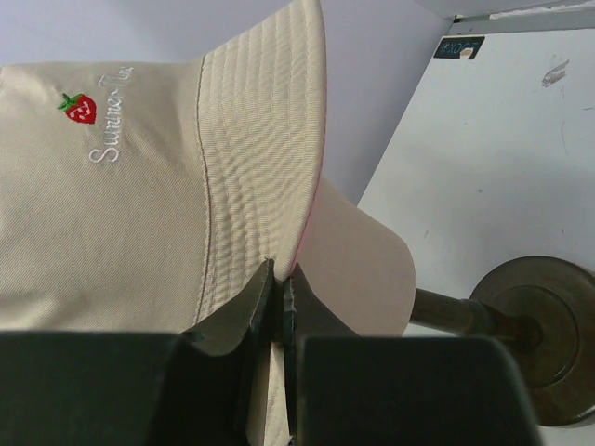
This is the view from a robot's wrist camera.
[INFO] the hat at (112, 223) distance from lens: 0.148 m
[INFO] depth to the pale head form at (358, 269): 0.199 m
[INFO] pixel (406, 120) camera range: 0.660 m
